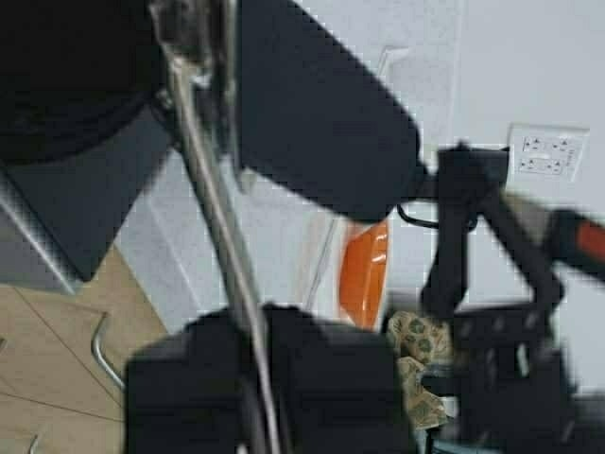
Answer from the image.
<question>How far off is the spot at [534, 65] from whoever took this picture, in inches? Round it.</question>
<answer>42</answer>
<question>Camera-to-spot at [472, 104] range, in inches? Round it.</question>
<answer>45</answer>
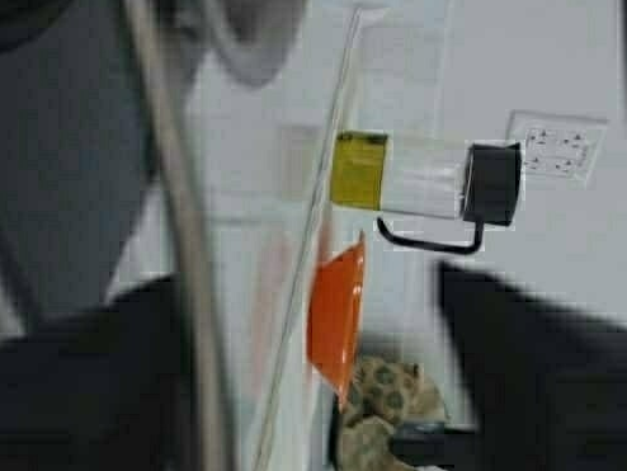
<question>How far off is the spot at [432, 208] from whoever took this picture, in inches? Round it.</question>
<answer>38</answer>
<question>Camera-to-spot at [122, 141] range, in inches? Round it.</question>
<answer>11</answer>
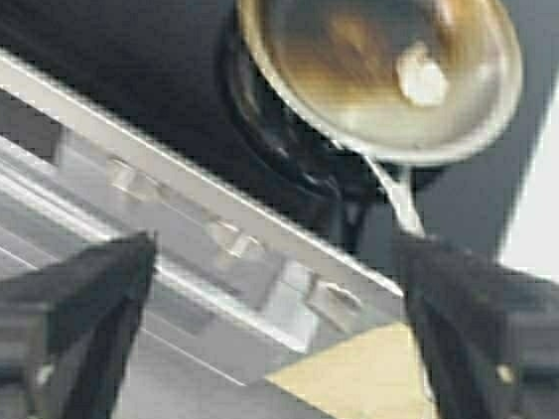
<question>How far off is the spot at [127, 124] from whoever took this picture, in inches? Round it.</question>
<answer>15</answer>
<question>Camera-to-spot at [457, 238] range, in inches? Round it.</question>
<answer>17</answer>
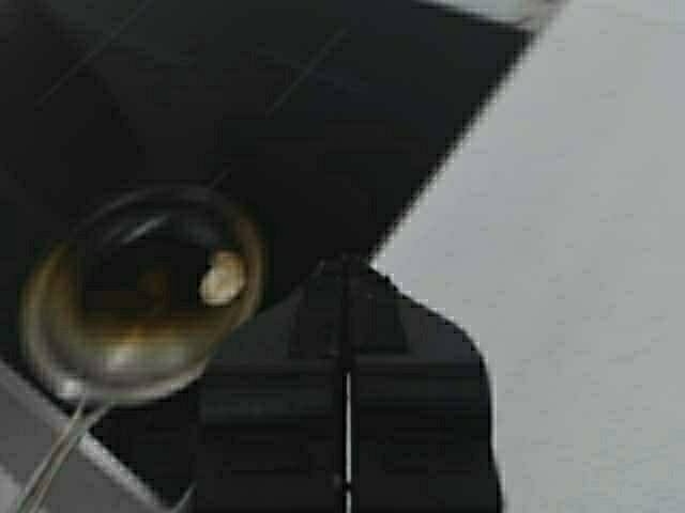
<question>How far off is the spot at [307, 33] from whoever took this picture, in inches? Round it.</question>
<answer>28</answer>
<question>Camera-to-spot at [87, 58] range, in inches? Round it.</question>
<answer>28</answer>
